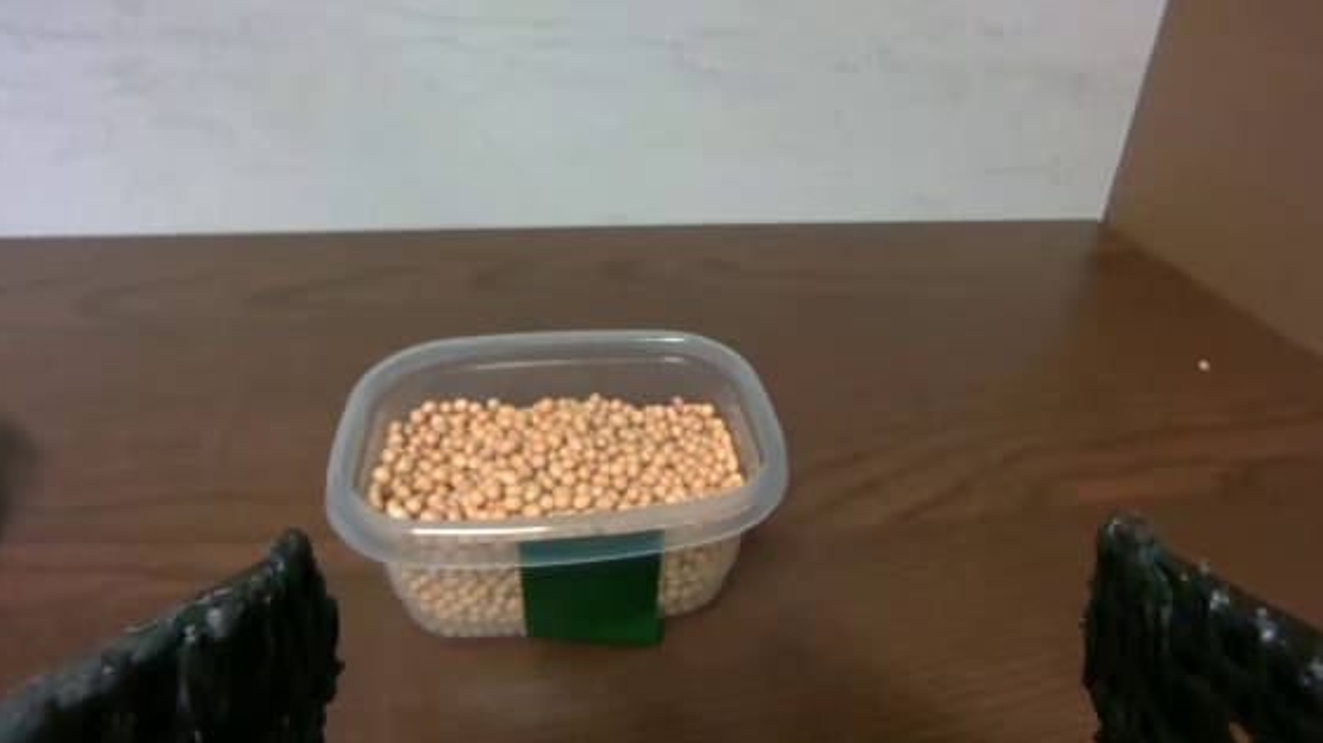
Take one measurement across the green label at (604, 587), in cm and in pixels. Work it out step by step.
True span ≈ 4.5 cm
Opposite edges: (522, 587), (656, 587)
Span in pixels = 656 - 522 = 134 px
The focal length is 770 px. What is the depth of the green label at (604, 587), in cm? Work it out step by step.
Depth = focal length · true span / span in pixels = 770 · 4.5 / 134 = 25.9 cm
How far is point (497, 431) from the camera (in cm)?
29.2
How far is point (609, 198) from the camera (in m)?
0.602
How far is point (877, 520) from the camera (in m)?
0.344
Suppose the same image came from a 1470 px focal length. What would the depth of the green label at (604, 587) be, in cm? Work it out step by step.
Depth = focal length · true span / span in pixels = 1470 · 4.5 / 134 = 49.4 cm
